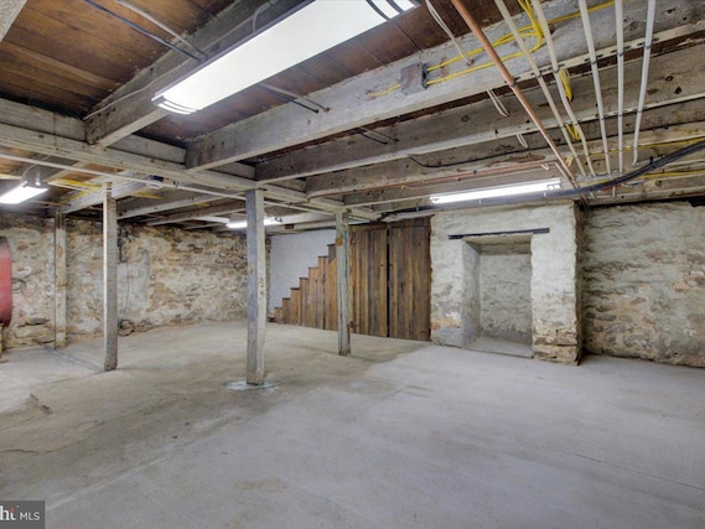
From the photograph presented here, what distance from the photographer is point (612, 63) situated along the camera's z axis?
1797 mm

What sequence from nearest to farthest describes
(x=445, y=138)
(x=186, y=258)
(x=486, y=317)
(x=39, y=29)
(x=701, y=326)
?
1. (x=39, y=29)
2. (x=445, y=138)
3. (x=701, y=326)
4. (x=486, y=317)
5. (x=186, y=258)

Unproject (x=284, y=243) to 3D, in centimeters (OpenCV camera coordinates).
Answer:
(-156, -48, 803)

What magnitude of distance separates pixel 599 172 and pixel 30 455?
483 centimetres

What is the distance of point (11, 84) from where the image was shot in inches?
75.8

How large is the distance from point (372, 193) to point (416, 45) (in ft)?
9.49

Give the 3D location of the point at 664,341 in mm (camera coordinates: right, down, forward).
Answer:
(3882, 956, 4313)

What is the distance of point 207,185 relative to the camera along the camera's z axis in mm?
3492

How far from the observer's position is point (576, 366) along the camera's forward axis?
418 cm

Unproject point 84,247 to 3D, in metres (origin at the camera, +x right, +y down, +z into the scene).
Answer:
(-4.45, -0.29, 5.86)

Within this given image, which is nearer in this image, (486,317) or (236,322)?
(486,317)

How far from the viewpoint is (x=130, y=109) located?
1.92 m

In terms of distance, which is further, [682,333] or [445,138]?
[682,333]

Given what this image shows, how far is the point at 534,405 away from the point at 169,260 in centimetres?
672

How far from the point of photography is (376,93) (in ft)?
5.92

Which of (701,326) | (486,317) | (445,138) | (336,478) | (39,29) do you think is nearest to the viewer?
(39,29)

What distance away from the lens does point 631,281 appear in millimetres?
4511

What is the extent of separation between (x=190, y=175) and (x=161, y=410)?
6.51ft

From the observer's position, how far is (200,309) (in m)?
7.47

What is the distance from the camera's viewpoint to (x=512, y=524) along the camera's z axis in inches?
63.6

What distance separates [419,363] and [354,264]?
2.53 metres

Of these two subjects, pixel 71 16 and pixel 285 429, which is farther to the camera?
pixel 285 429

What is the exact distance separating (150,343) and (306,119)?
16.6ft
